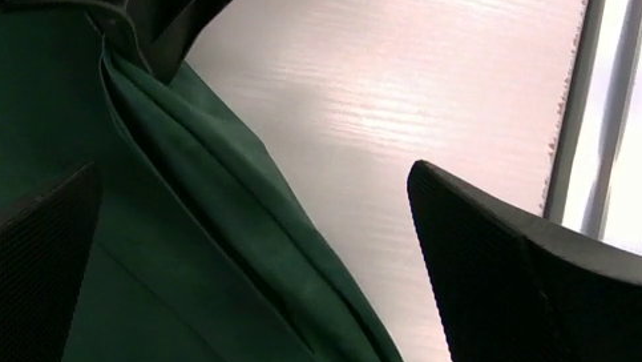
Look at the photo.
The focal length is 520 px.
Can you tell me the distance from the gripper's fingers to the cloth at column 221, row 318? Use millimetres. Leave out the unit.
113
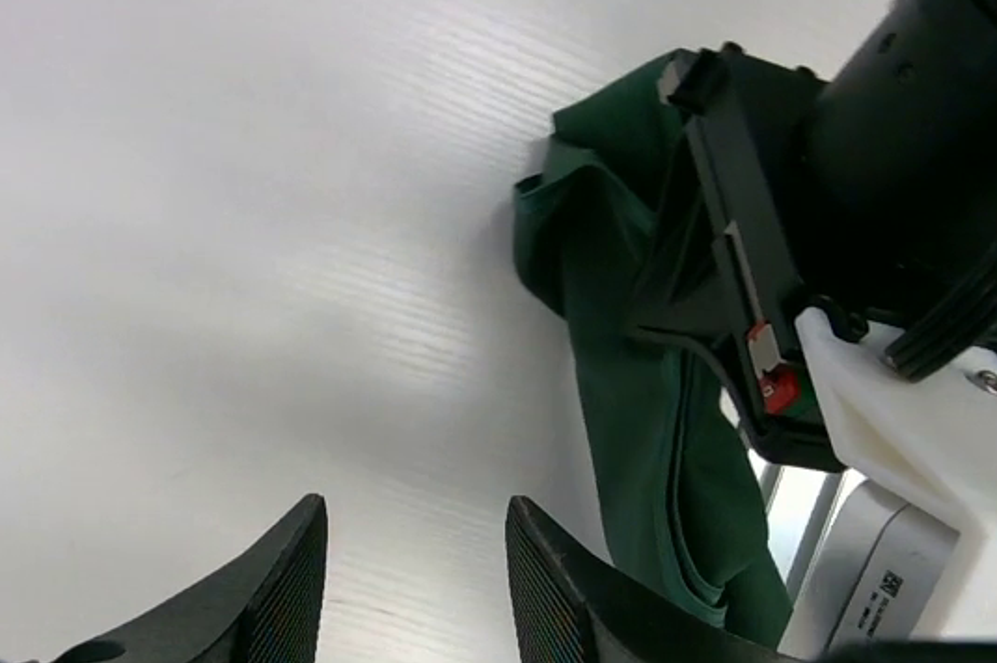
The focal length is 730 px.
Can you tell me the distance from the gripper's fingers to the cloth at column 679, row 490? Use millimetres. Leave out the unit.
108
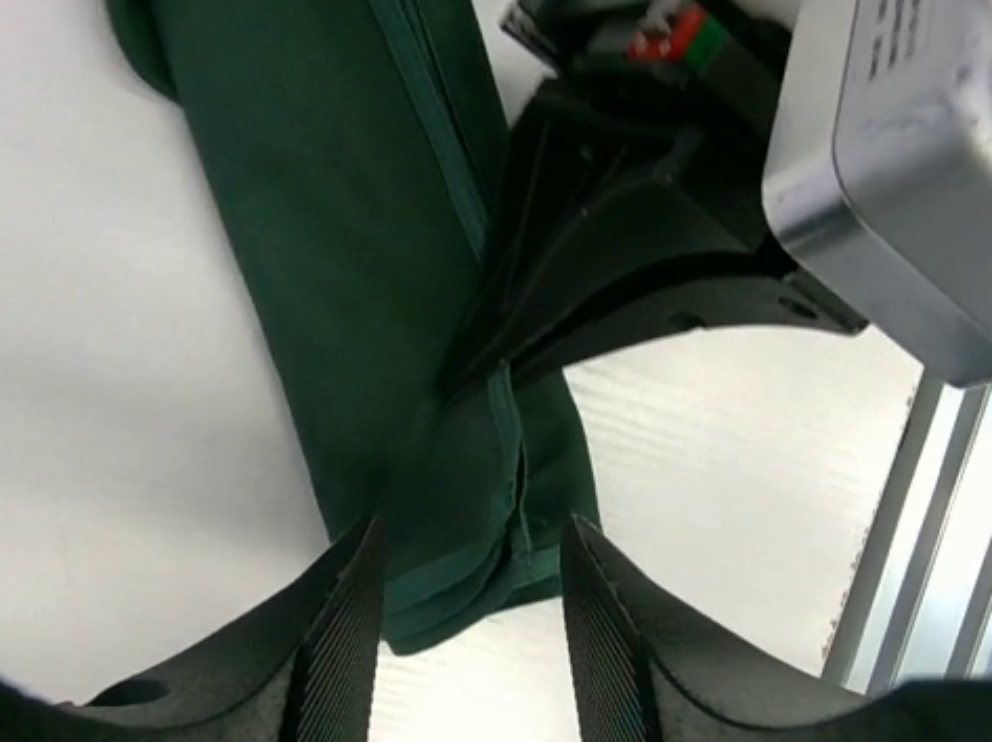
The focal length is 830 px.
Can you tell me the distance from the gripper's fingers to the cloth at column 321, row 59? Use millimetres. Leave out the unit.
158
